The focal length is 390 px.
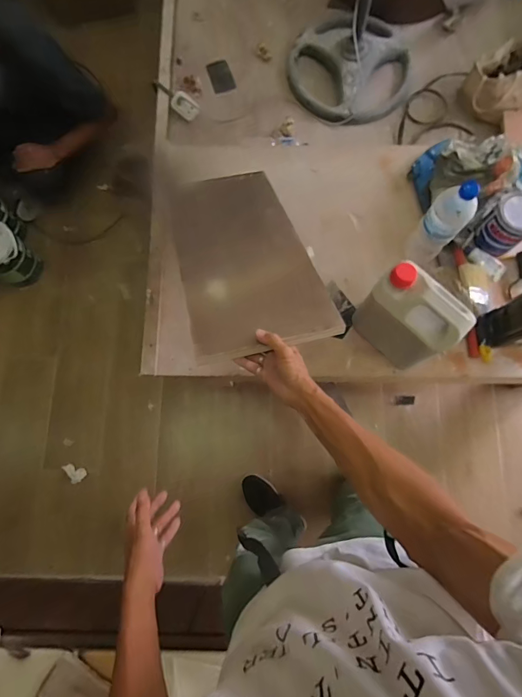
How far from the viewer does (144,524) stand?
585mm

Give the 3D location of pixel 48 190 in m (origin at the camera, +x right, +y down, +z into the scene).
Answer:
(-0.829, -0.618, 1.530)

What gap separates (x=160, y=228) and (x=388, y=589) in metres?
0.854

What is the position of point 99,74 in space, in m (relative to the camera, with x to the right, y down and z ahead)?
(-0.756, -1.279, 1.829)

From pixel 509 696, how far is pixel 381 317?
0.744 metres

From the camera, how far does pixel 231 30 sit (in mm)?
1483

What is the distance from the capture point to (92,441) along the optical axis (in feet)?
4.645

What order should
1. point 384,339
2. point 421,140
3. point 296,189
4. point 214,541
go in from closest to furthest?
point 384,339 → point 296,189 → point 421,140 → point 214,541

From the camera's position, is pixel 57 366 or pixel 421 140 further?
pixel 57 366

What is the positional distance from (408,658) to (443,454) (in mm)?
1292

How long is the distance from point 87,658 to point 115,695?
56.5 centimetres

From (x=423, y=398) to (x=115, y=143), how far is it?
4.981 ft

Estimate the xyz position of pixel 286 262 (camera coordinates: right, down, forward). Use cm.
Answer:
(4.8, -16.0, 73.3)

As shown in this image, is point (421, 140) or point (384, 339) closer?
point (384, 339)

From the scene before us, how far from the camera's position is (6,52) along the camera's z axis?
4.024 ft

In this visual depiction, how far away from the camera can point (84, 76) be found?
1.430 m

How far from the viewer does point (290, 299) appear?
68.2 centimetres

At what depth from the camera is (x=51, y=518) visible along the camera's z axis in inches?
53.50

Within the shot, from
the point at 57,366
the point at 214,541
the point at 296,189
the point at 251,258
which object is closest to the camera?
the point at 251,258

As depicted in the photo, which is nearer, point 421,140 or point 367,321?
point 367,321

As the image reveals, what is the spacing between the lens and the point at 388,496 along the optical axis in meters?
0.453

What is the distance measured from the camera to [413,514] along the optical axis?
1.399ft

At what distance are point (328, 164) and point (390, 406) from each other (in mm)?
846
